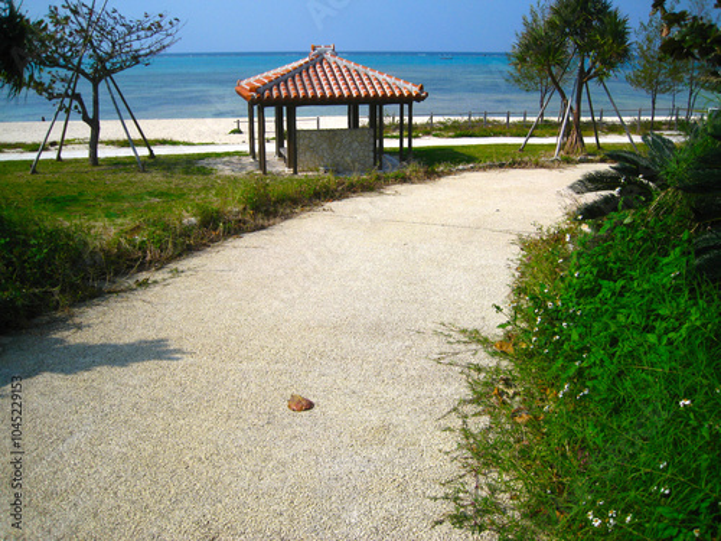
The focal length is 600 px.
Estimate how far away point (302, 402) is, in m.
4.336
